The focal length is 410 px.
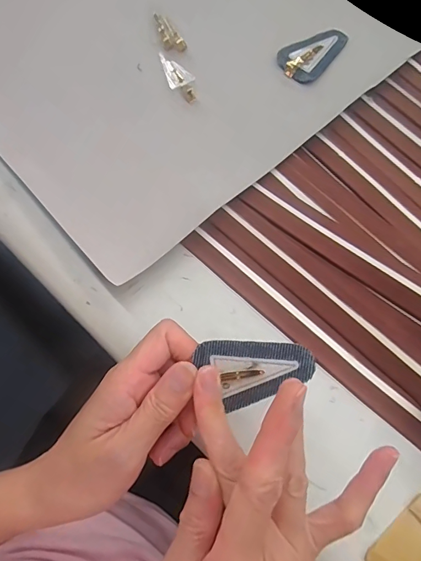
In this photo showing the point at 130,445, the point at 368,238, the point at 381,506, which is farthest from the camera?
the point at 368,238

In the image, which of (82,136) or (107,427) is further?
(82,136)

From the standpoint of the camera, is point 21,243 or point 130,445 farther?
point 21,243

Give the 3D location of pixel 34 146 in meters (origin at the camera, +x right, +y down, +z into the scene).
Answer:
(-0.148, -0.113, 0.346)

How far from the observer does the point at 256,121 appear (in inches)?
13.41

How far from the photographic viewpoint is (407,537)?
259 mm

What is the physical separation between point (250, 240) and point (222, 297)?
5.0 cm

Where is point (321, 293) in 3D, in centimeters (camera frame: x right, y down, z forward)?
(8.3, 1.0, 30.4)

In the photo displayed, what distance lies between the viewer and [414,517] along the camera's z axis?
26.2 cm

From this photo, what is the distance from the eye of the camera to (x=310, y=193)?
1.062 feet

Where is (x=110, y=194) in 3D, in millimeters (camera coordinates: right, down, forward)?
(-81, -70, 333)

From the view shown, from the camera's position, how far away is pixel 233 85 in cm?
35.7

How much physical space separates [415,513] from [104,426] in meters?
0.206

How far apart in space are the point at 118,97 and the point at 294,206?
0.600 feet

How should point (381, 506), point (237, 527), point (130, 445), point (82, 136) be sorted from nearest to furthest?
point (237, 527) → point (130, 445) → point (381, 506) → point (82, 136)

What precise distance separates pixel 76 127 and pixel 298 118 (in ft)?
0.617

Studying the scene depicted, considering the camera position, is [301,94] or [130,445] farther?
[301,94]

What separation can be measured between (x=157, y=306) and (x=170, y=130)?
152 millimetres

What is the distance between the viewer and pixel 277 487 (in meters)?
0.182

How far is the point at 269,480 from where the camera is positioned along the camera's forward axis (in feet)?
0.590

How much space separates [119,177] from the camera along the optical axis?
1.106 ft

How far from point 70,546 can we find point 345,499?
0.263 m

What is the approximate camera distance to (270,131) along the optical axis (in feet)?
1.107
